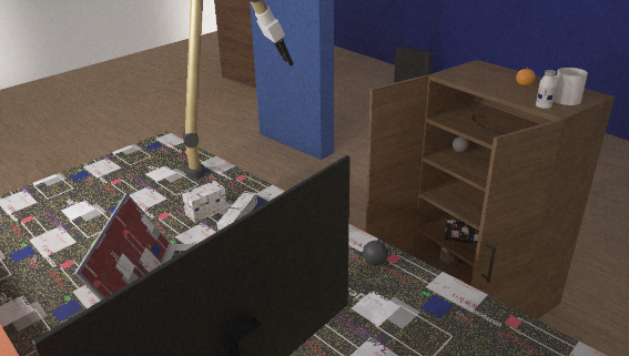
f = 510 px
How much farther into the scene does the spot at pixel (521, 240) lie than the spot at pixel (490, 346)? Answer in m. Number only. 0.67
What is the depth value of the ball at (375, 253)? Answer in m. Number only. 1.38
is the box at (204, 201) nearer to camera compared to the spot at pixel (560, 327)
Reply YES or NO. YES
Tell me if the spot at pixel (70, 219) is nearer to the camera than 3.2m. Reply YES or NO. YES
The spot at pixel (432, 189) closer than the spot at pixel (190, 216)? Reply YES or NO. NO
